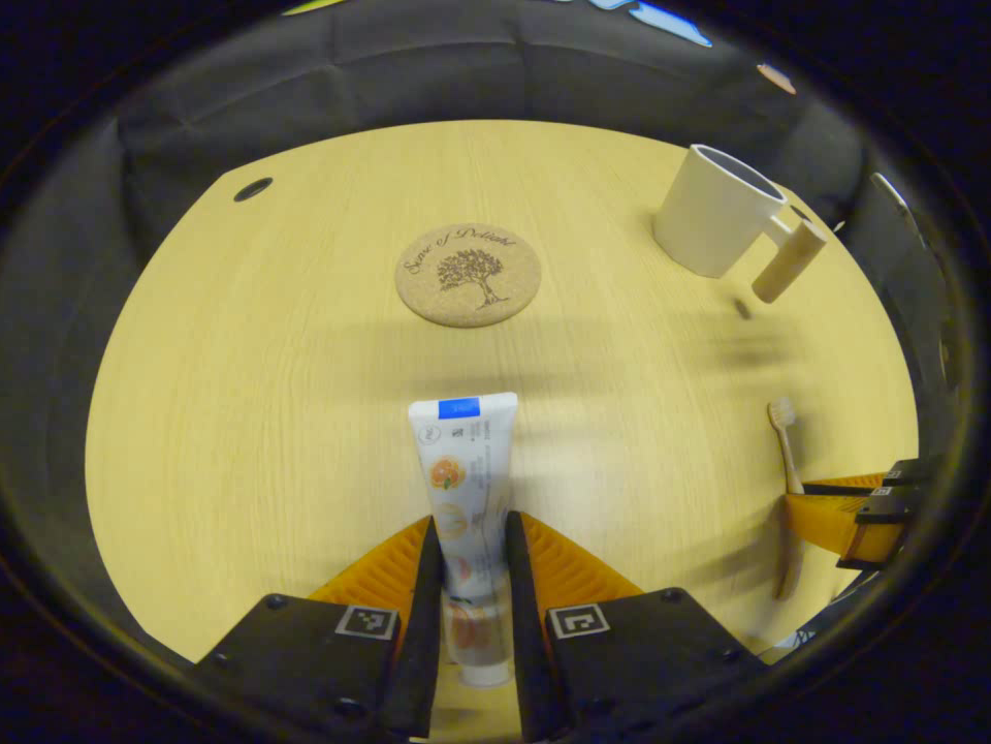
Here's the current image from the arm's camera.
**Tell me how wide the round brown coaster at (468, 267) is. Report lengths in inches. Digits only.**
3.5

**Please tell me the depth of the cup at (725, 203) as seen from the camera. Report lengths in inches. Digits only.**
5.2

